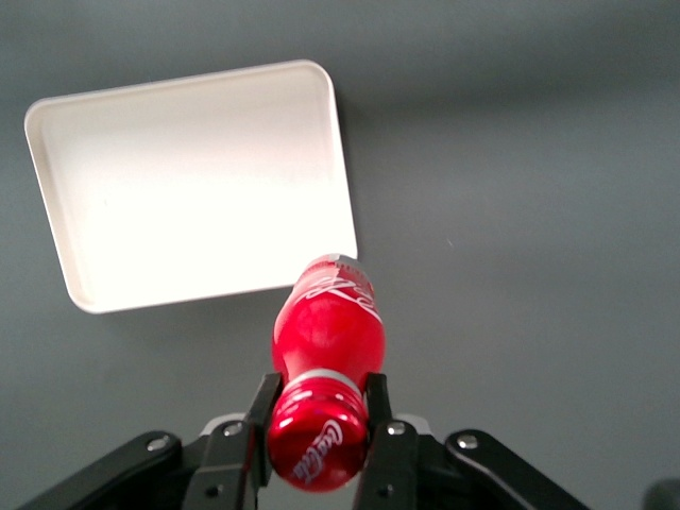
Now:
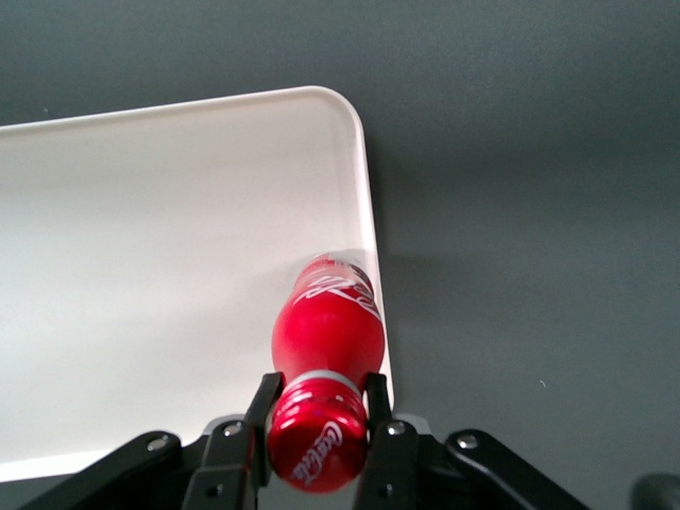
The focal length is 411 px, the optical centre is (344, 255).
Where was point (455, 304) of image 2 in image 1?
[383, 185]
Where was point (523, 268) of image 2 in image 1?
[423, 162]
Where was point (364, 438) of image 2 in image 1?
on the gripper
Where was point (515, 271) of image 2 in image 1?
[418, 164]
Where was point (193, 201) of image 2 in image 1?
[228, 124]
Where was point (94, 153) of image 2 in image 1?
[170, 97]
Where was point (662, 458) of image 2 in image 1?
[516, 284]
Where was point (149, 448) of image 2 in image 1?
on the gripper
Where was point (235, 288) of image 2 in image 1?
[252, 177]
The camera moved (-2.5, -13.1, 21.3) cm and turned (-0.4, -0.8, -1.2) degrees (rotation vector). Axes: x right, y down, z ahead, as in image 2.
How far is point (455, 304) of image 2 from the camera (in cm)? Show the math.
Match in image 1: (383, 185)
Lens distortion: small
Without the rotation = (383, 185) rotated by (0.4, 0.8, 1.2) degrees = (390, 183)
Disparity in y = 183 − 304 = -121 px
Pixels from centre = 183 − 255 = -72 px
Depth = (focal length × move down − pixels from centre × move ahead) ÷ disparity = (411 × (-13.1) − (-72) × 21.3) ÷ (-121) = (-5384.1 − (-1533.6)) ÷ (-121) = -3850.5 ÷ (-121) = 31.8 cm
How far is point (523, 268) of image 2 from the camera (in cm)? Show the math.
Match in image 1: (423, 162)
Lens distortion: small
Without the rotation = (423, 162) rotated by (0.4, 0.8, 1.2) degrees = (431, 160)
Disparity in y = 160 − 268 = -108 px
Pixels from centre = 160 − 255 = -95 px
Depth = (focal length × move down − pixels from centre × move ahead) ÷ disparity = (411 × (-13.1) − (-95) × 21.3) ÷ (-108) = (-5384.1 − (-2023.5)) ÷ (-108) = -3360.6 ÷ (-108) = 31.1 cm
